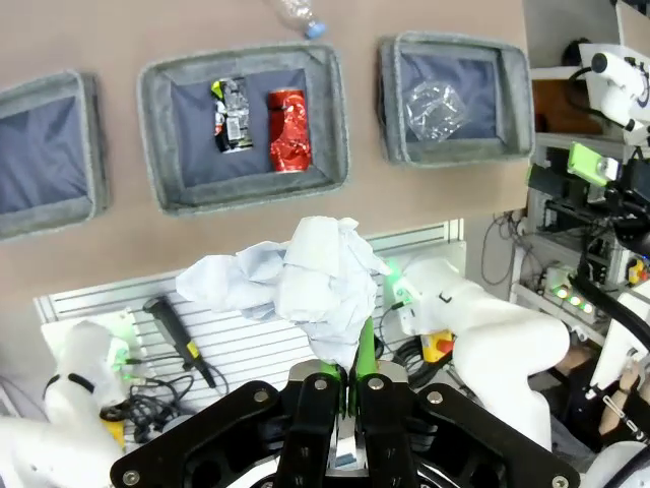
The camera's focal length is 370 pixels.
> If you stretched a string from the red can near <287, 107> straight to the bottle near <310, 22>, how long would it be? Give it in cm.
Around 14.6 centimeters.
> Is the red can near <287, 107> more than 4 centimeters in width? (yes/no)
Yes.
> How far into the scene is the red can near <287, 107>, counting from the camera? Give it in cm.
Around 50.4 centimeters.
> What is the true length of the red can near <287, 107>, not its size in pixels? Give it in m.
Around 0.123 meters.
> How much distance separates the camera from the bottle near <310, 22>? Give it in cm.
Around 49.3 centimeters.
